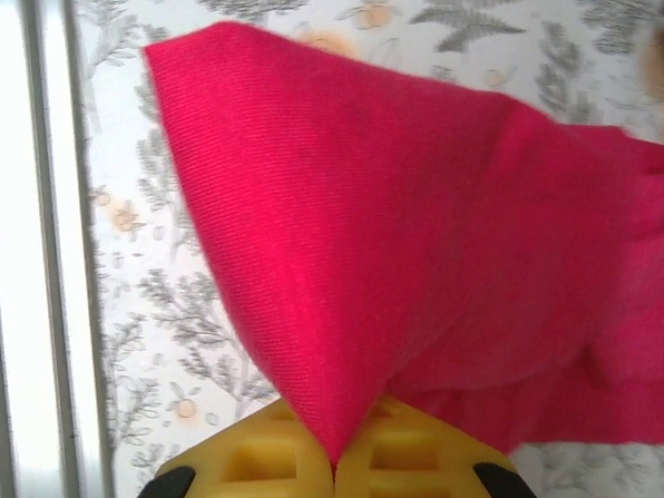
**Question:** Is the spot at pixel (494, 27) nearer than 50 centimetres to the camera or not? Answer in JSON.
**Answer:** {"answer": true}

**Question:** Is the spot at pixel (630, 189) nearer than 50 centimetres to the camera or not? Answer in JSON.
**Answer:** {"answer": true}

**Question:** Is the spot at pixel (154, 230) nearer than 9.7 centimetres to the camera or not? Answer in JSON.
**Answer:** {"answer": false}

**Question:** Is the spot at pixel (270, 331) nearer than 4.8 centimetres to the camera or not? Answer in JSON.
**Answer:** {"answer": false}

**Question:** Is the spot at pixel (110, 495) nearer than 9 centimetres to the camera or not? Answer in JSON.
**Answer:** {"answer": false}

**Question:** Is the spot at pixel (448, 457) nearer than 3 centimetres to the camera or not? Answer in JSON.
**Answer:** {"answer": false}

